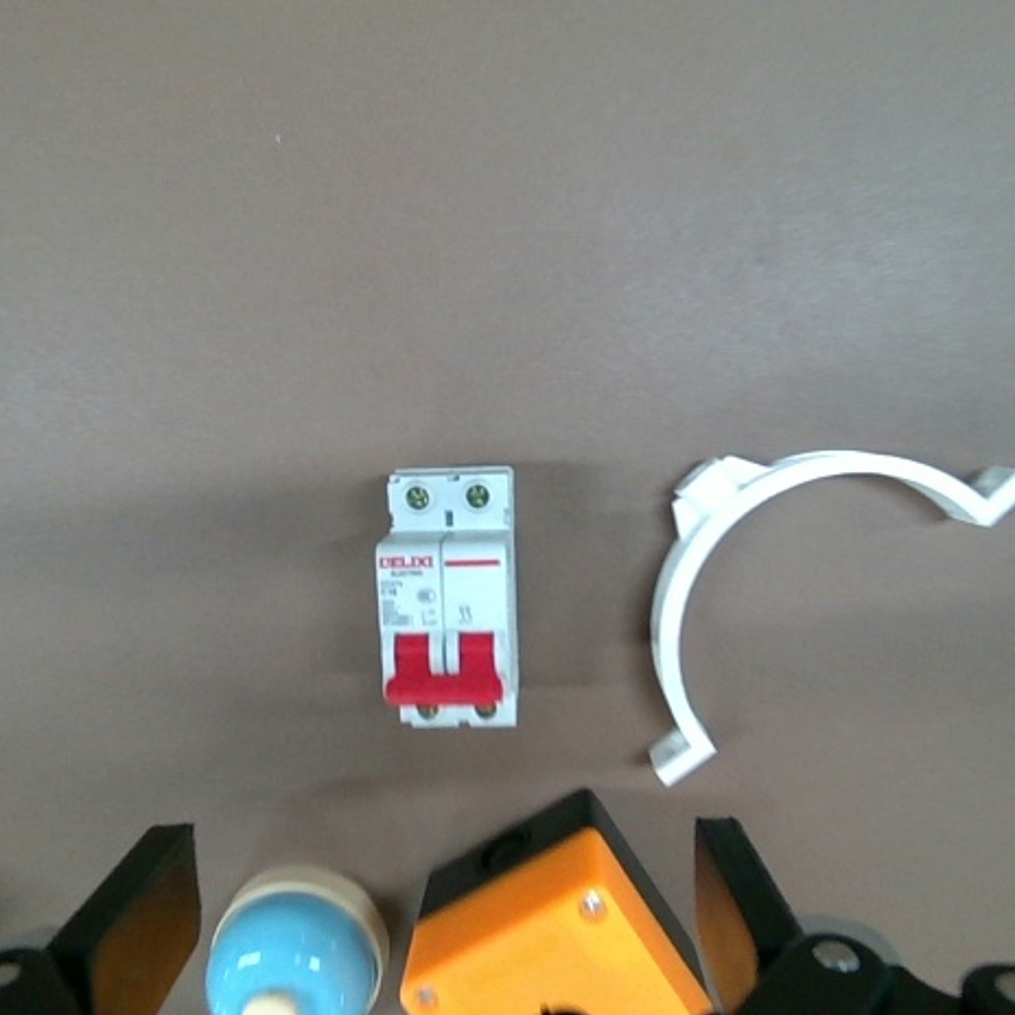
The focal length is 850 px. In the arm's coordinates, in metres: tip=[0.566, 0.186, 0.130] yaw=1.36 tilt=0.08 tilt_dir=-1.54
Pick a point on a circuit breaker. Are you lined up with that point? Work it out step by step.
Circuit breaker: pixel (445, 558)
Spot straight below the gripper: (477, 715)
Offset right in the picture ~ -0.008 m
Offset up in the picture ~ 0.042 m
Picture right, in the arm's axes = (cos(yaw), sin(yaw)) = (cos(1.36), sin(1.36)) = (0.209, 0.978)
Picture up, in the arm's axes = (-sin(yaw), cos(yaw)) = (-0.978, 0.209)
Move = offset right * picture right + offset up * picture up = -0.008 * (0.209, 0.978) + 0.042 * (-0.978, 0.209) = (-0.043, 0.001) m
New position = tip + move = (0.566, 0.186) + (-0.043, 0.001) = (0.523, 0.187) m
Distance to move = sqrt((-0.043)**2 + 0.001**2) = 0.043 m
Lined up (within 0.02 m)? 0.043 >= 0.02, so no
